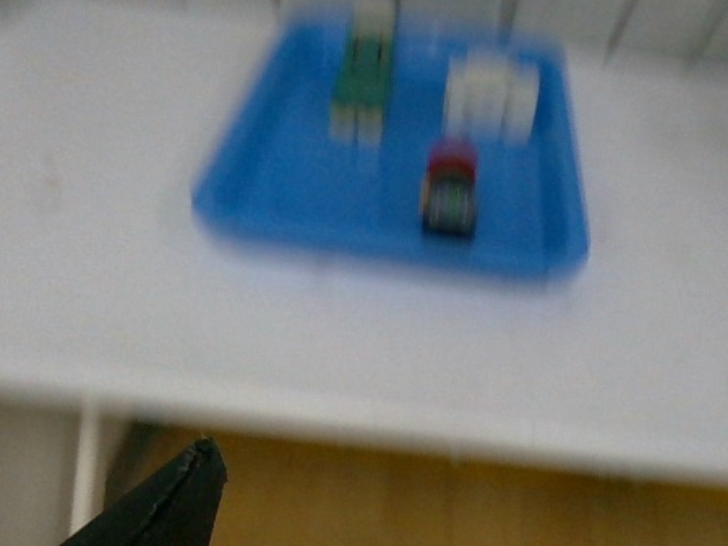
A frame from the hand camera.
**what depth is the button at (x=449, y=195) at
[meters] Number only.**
0.438

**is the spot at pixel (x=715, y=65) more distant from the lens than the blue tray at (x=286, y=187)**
Yes

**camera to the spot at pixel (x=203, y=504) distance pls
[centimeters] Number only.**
9.4

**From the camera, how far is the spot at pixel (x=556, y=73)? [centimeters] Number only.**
57.9

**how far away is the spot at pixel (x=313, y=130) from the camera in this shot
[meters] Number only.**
0.550

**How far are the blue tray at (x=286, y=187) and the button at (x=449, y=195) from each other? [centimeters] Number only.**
13.1

